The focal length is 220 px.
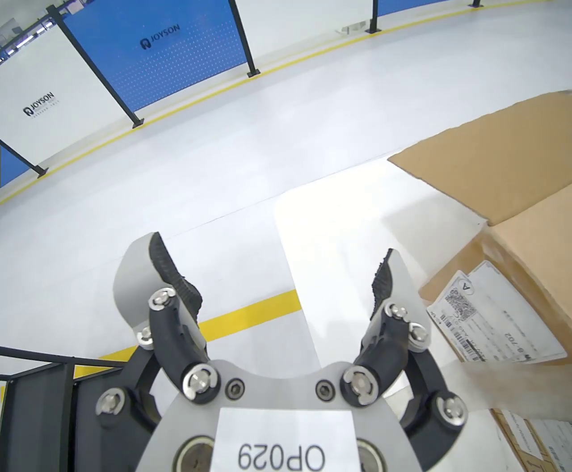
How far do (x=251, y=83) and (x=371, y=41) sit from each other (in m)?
1.29

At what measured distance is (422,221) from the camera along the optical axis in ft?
1.06

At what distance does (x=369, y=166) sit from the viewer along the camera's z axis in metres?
0.40

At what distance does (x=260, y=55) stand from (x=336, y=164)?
177.5 cm

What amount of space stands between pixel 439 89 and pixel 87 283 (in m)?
2.72

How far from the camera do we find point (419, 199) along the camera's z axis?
342mm

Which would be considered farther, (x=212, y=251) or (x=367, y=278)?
(x=212, y=251)

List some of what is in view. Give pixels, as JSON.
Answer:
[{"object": "box", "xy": [514, 201]}, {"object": "white label", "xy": [491, 313]}]

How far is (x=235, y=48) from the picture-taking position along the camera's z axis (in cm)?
205.1

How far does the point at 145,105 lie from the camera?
2175 millimetres

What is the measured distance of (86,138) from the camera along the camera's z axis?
219.2 centimetres

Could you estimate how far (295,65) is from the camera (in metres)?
2.11

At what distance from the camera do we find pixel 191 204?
55.48 inches

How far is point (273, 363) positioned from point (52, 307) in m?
1.41

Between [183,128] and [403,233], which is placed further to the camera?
[183,128]

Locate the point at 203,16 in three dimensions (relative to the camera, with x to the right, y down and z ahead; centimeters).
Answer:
(-67.3, -201.6, 177.2)

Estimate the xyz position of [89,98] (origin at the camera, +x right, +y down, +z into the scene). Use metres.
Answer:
(-1.839, -1.396, 1.929)

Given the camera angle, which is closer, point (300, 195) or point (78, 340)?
point (300, 195)
